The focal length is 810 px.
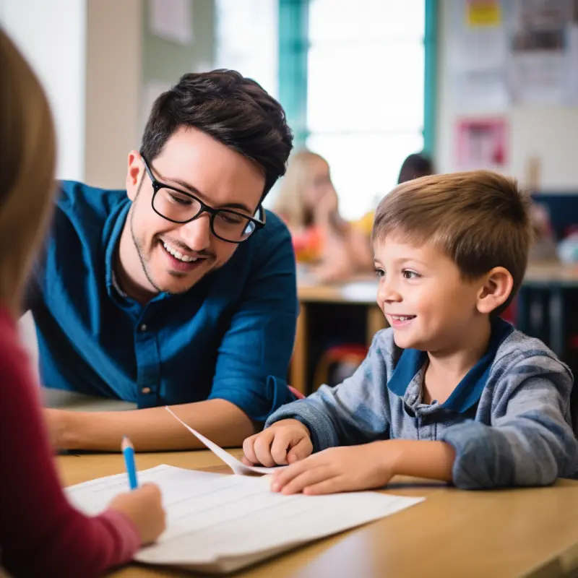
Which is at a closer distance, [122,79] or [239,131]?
[239,131]

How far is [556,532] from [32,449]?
19.0 inches

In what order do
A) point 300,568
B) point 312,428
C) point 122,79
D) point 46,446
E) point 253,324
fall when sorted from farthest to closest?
1. point 122,79
2. point 253,324
3. point 312,428
4. point 300,568
5. point 46,446

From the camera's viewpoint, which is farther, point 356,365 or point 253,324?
point 356,365

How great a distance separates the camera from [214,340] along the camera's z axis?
134 centimetres

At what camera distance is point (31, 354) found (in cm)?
51

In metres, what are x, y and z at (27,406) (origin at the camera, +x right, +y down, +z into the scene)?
(-0.16, 0.07, 0.48)

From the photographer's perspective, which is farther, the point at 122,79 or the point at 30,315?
the point at 122,79

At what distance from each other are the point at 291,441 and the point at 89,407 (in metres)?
0.41

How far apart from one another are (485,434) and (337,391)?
35cm

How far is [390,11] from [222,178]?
609 centimetres

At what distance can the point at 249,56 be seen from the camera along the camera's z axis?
22.0ft

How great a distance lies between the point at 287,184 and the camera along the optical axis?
472 cm

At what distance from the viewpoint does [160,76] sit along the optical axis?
283cm

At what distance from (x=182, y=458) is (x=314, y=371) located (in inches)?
111

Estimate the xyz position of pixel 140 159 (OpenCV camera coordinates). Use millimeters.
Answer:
(-235, -205, 1281)

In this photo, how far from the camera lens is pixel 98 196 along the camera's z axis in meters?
1.44

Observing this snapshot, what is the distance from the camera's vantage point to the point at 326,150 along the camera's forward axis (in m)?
7.03

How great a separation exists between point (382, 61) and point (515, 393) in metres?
6.18

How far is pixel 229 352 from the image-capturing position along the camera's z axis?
4.24 ft

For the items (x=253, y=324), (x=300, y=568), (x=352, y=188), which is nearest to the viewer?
(x=300, y=568)

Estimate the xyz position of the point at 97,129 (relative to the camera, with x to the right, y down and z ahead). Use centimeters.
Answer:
(-60, -50, 256)

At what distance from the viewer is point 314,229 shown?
4.55 meters
